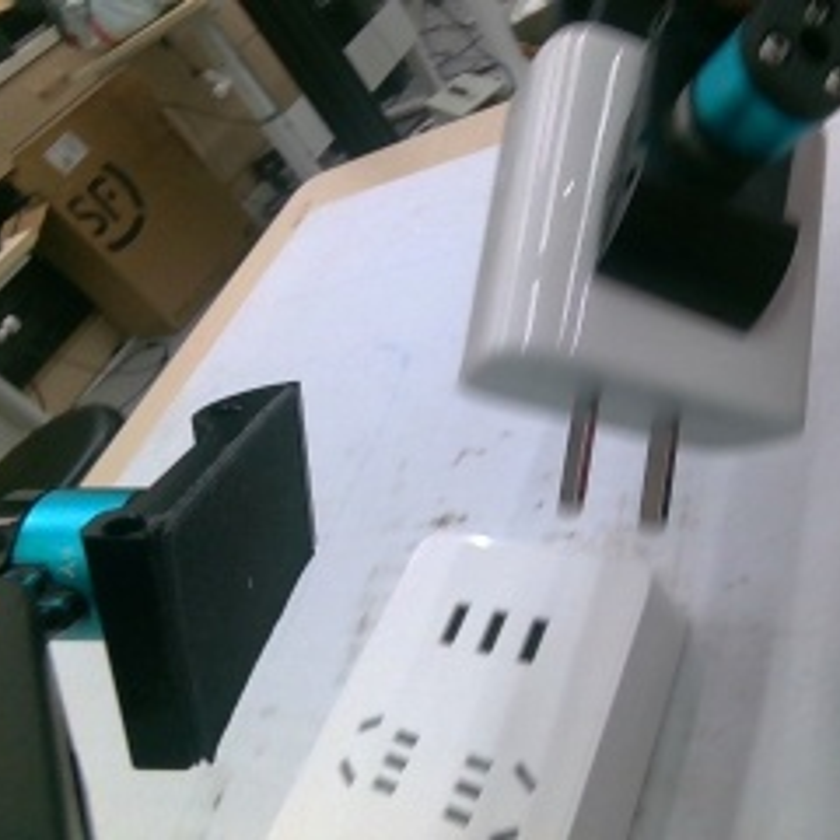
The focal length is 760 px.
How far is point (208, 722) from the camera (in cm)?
7.6
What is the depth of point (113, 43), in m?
2.137
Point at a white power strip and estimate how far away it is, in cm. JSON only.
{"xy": [488, 729], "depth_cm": 19.6}
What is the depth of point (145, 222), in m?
2.356
